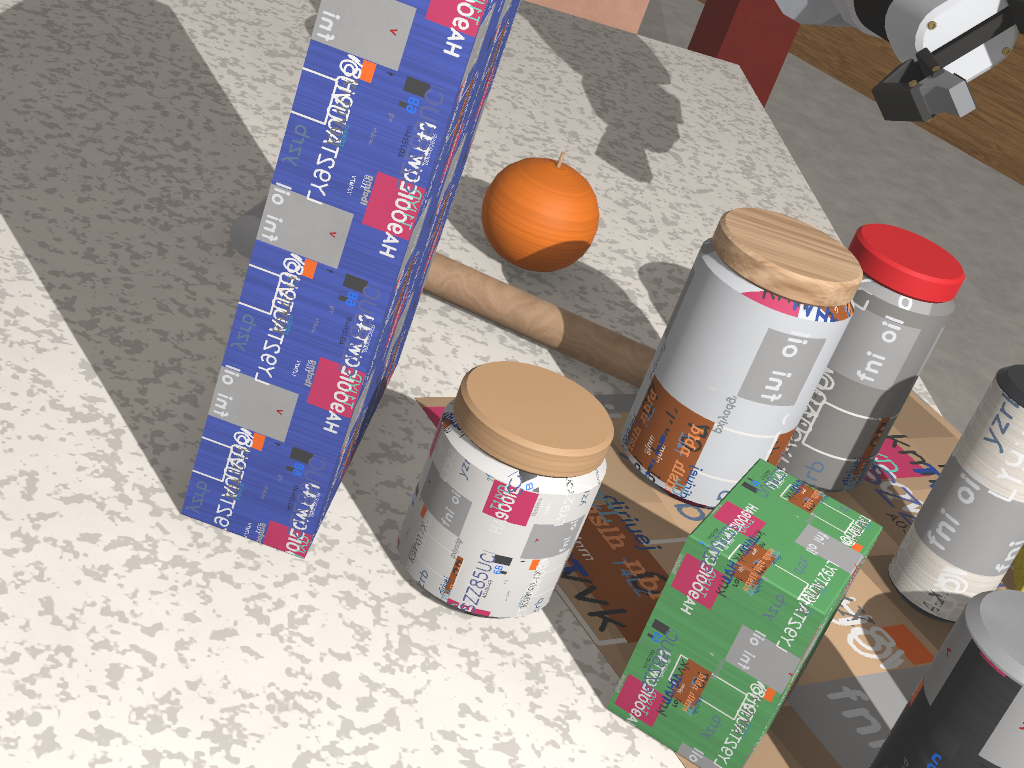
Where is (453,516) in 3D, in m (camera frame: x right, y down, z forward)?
(-0.025, 0.057, 0.675)

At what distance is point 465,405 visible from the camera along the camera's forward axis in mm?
666

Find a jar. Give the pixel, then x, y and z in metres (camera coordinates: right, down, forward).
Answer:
[874, 356], at (0.195, -0.015, 0.848)

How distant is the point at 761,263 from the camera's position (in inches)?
30.39

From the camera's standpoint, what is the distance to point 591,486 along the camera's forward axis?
67.6cm

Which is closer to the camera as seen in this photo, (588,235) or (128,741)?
(128,741)

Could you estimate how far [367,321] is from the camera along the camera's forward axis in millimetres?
636

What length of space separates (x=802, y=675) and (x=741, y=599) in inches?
5.29

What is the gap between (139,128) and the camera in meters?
1.01

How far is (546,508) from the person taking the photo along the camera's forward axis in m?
0.67

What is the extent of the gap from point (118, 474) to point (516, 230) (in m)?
0.36

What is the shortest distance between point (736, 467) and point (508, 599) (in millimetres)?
185

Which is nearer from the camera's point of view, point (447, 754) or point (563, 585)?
point (447, 754)

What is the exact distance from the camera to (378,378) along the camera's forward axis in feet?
2.44

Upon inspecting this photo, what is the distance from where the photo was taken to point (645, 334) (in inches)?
39.31

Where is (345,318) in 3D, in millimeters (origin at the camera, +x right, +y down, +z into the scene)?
(-67, -26, 636)

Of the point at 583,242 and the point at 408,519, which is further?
the point at 583,242

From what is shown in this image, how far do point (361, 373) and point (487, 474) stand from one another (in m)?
0.07
